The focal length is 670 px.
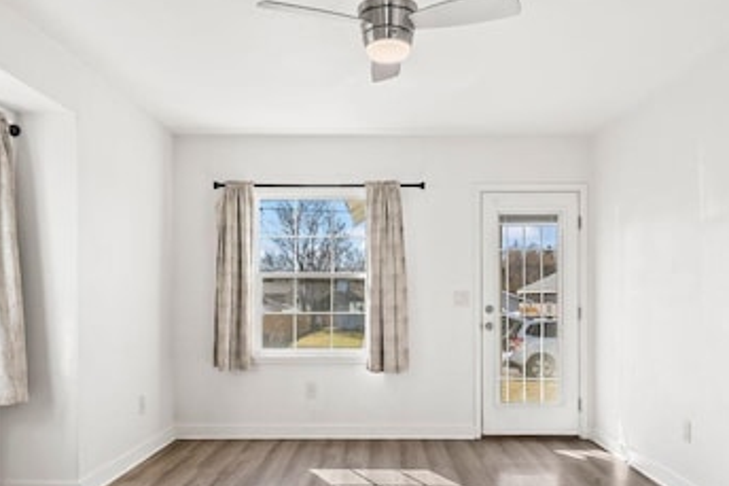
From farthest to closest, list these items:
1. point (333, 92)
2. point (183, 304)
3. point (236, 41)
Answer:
point (183, 304) → point (333, 92) → point (236, 41)

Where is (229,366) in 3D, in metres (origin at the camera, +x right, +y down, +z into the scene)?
(-1.11, 1.02, 5.46)

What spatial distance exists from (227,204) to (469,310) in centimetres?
220

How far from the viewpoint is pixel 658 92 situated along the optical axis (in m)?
4.45

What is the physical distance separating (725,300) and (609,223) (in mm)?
1831

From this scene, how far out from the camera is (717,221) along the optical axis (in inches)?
143

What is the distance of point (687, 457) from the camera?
385cm

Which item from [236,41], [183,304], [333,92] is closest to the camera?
[236,41]

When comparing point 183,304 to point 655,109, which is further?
point 183,304

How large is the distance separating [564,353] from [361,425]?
1821 millimetres

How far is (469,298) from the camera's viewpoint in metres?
5.60

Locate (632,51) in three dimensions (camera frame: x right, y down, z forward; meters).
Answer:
(1.48, -1.05, 3.77)

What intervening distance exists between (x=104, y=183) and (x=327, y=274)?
204 cm

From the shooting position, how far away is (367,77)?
417cm

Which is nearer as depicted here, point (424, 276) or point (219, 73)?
point (219, 73)

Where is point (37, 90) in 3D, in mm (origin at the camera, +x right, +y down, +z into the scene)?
(-1696, -783, 3531)

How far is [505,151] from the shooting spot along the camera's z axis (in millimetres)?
5698

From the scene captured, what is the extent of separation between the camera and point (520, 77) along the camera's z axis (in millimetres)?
4200

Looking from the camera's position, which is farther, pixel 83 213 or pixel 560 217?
pixel 560 217

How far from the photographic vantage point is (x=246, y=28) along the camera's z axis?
343cm

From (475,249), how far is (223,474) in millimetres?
2699

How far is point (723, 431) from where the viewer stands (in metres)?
3.47

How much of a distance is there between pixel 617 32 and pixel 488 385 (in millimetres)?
3082
